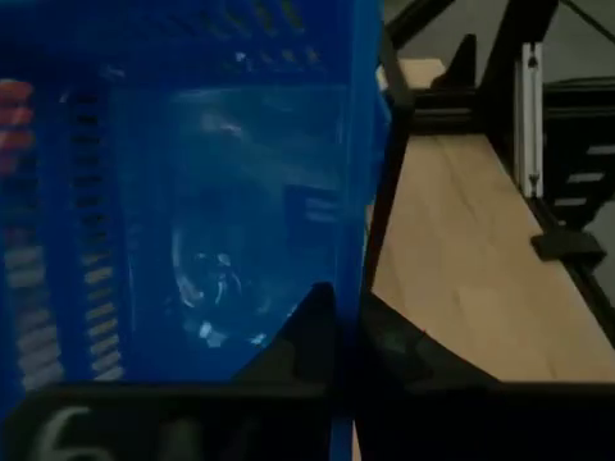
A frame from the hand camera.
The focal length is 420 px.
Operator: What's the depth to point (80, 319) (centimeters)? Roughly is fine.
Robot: Its depth is about 16 cm.
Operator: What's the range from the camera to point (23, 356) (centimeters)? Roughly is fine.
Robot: 14 cm.
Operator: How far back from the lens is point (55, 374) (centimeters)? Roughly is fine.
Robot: 15 cm from the camera.
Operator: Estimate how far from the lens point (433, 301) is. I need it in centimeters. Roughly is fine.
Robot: I'd say 34 cm.
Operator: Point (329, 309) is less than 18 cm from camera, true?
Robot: yes
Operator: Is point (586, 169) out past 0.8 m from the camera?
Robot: no
